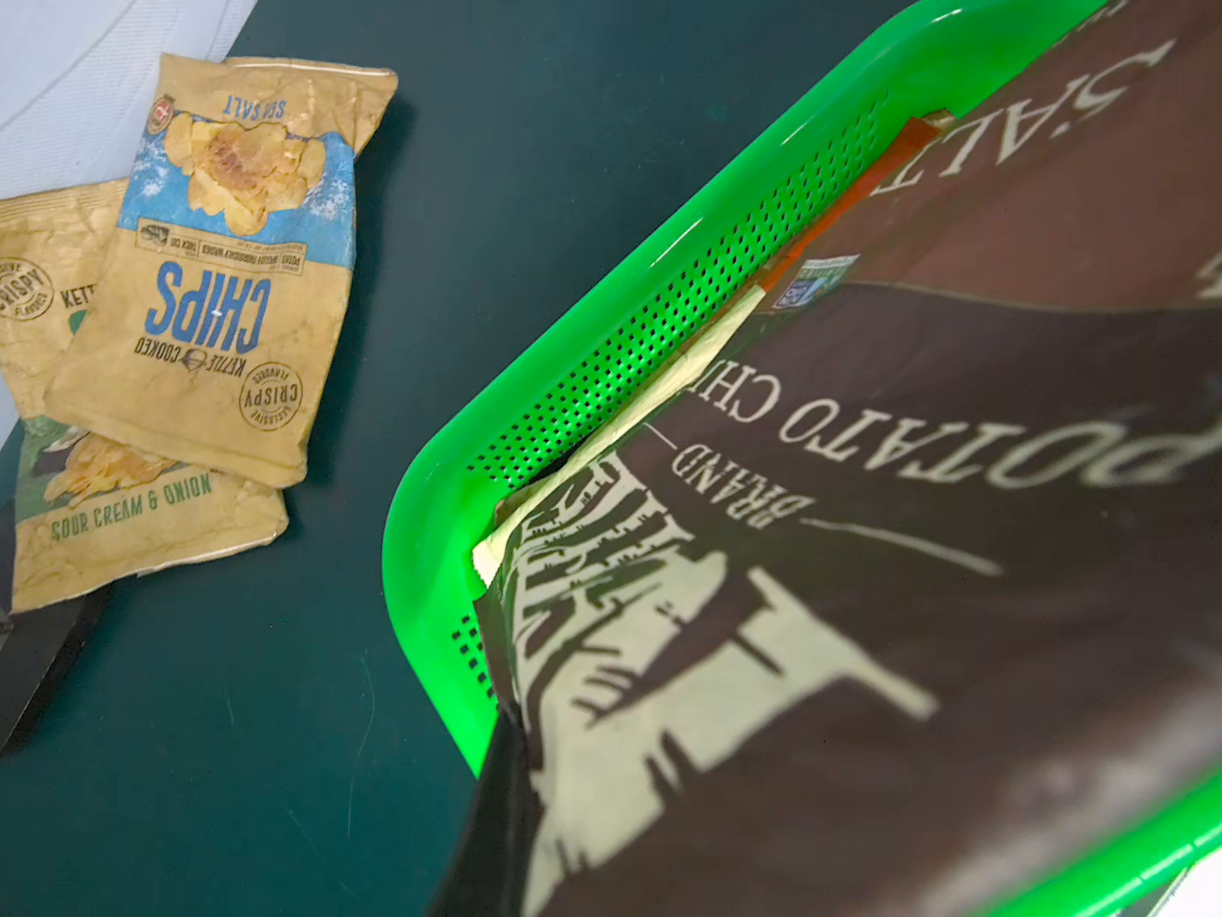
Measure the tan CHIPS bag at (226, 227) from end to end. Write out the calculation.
Real size ≈ 26.0 cm
Opposite edges: (171, 454), (268, 59)
Size in the image = sqrt((268 - 171)^2 + (454 - 59)^2) = 407 px
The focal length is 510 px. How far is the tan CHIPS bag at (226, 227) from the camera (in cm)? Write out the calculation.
Depth = focal length * real size / size in the image = 510 * 26.0 / 407 = 32.6 cm
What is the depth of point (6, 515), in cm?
40.3
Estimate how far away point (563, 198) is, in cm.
32.9
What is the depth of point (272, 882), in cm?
34.3
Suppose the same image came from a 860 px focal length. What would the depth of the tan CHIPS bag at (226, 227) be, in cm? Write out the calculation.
Depth = focal length * real size / size in the image = 860 * 26.0 / 407 = 54.9 cm
